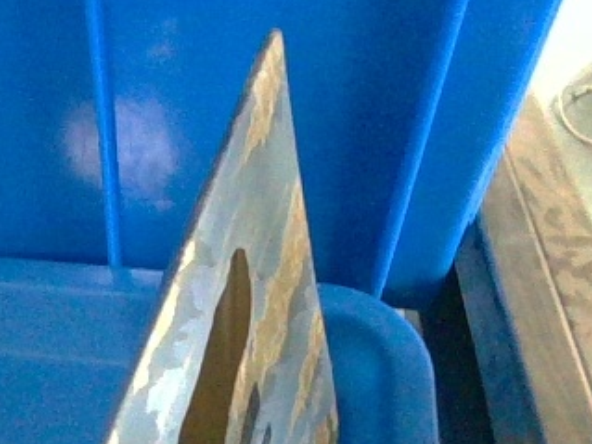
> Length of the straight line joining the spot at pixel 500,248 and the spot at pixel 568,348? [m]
About 0.048 m, straight-line.
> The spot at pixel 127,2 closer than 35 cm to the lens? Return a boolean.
true
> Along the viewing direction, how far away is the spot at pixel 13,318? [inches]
Roughly 10.1 in.
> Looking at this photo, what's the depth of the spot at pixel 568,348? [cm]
The spot at pixel 568,348 sits about 25.6 cm away.
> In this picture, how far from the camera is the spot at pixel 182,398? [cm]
Its depth is about 8.5 cm.
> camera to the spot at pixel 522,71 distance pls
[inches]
Roughly 8.7 in.
